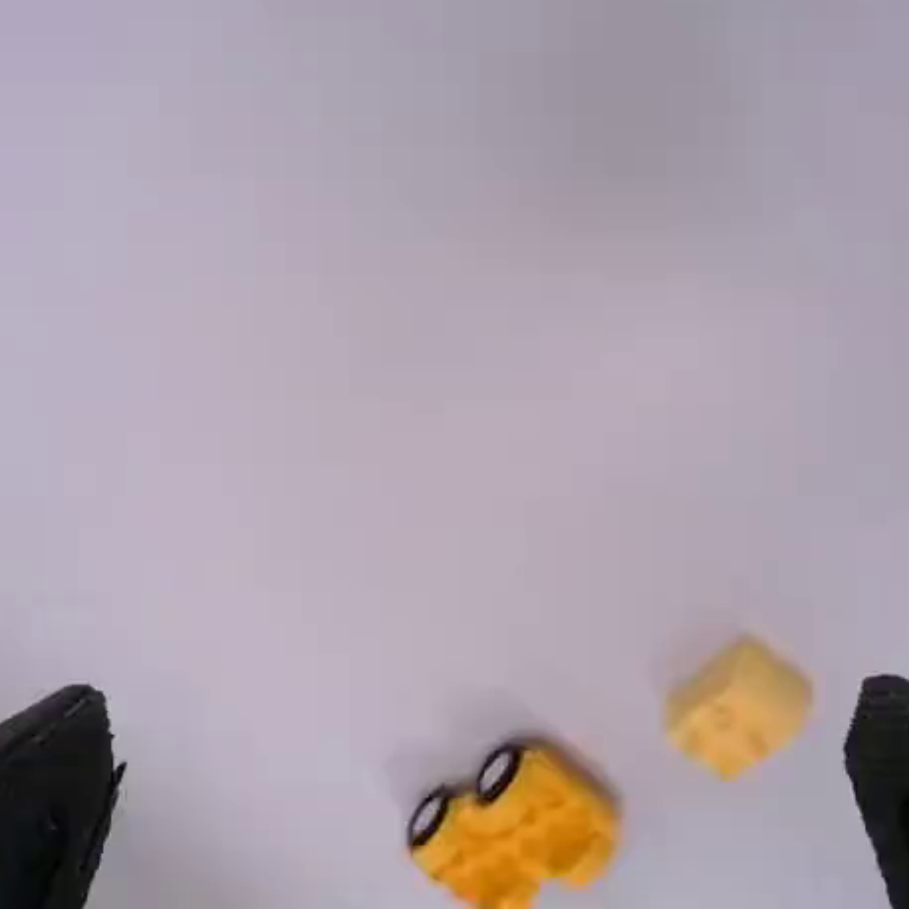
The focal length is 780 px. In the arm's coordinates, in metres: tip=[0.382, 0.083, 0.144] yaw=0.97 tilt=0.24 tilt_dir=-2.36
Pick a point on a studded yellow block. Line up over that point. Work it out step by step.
Studded yellow block: at (739, 711)
Spot straight below the gripper: (610, 335)
Offset right in the picture ~ 0.056 m
Offset up in the picture ~ -0.136 m
Picture right, in the arm's axes = (cos(yaw), sin(yaw)) = (cos(0.97), sin(0.97)) = (0.565, 0.825)
Picture up, in the arm's axes = (-sin(yaw), cos(yaw)) = (-0.825, 0.565)
Move = offset right * picture right + offset up * picture up = 0.056 * (0.565, 0.825) + (-0.136) * (-0.825, 0.565) = (0.144, -0.031) m
New position = tip + move = (0.382, 0.083) + (0.144, -0.031) = (0.526, 0.052) m
Length of the move = sqrt(0.144**2 + (-0.031)**2) = 0.147 m
Already lined up (within 0.02 m)? 0.147 >= 0.02, so no
